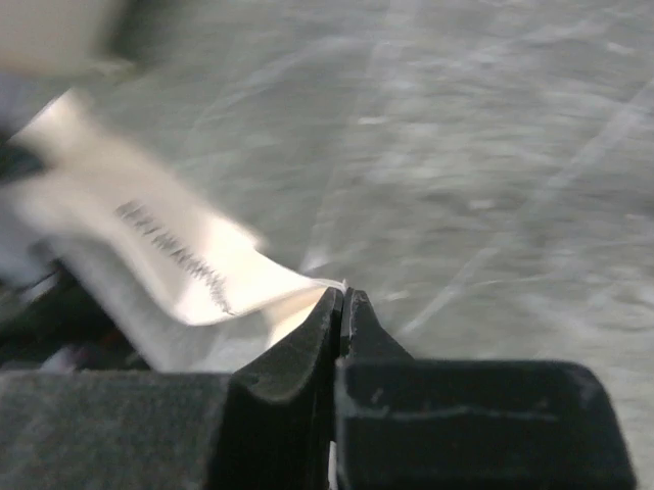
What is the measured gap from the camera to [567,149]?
0.925 feet

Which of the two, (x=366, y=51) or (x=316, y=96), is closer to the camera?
(x=366, y=51)

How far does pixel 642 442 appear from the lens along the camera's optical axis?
260 millimetres

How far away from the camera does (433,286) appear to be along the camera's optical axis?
0.332m

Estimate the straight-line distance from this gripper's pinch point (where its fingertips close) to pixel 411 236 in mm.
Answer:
202

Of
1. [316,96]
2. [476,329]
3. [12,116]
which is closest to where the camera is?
[476,329]

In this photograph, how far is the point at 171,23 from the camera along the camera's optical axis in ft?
1.576

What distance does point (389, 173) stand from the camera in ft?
1.147

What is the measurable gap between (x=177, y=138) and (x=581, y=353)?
421 millimetres

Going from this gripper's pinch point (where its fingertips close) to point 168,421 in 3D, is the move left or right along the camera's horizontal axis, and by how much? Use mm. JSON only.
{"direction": "left", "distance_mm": 19}

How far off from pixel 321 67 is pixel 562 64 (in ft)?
0.634

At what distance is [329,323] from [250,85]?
363mm

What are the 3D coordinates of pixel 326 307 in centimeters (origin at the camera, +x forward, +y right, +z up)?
(12.5, 0.0, -1.8)

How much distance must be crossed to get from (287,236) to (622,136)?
0.269m

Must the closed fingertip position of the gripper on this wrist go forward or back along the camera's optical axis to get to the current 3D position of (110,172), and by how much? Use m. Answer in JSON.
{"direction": "forward", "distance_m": 0.120}

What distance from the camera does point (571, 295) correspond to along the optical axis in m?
0.281

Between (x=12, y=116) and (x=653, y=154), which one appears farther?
(x=12, y=116)

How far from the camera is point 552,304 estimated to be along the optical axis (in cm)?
28.8

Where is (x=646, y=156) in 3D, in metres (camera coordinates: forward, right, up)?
(0.258, 0.200, 0.055)

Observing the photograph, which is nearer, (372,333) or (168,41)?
(372,333)

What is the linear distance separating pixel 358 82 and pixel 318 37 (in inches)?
2.35

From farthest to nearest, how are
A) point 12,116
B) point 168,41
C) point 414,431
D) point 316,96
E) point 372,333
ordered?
point 12,116 → point 168,41 → point 316,96 → point 372,333 → point 414,431

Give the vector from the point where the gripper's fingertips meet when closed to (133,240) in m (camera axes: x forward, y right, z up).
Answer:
(0.128, -0.124, 0.021)

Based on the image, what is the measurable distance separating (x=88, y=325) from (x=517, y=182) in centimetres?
45.4

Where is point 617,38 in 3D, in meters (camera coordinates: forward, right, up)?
(0.266, 0.186, 0.133)

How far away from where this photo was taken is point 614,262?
268mm

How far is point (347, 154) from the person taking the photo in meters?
0.370
